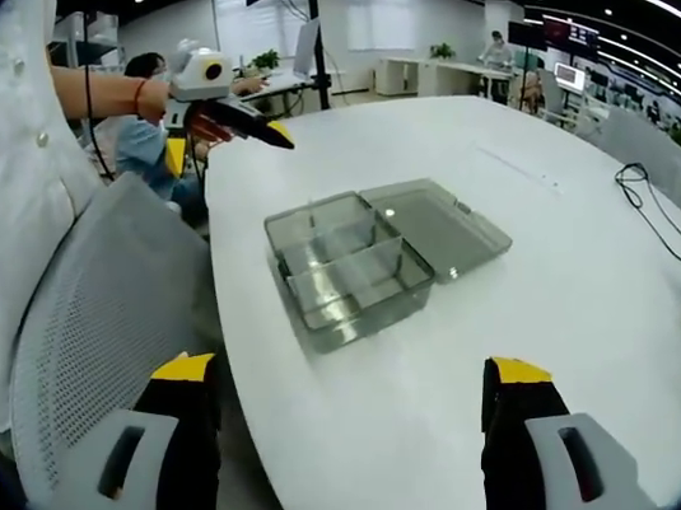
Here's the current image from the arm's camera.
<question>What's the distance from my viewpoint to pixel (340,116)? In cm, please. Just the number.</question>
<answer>75.1</answer>
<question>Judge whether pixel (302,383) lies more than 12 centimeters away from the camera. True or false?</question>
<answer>True.</answer>
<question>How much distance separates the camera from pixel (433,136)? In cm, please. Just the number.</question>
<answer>57.5</answer>
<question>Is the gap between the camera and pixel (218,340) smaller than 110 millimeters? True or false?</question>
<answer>False.</answer>
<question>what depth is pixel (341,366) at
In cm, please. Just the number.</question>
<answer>21.1</answer>
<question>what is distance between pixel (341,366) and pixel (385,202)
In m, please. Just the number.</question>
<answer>0.205</answer>
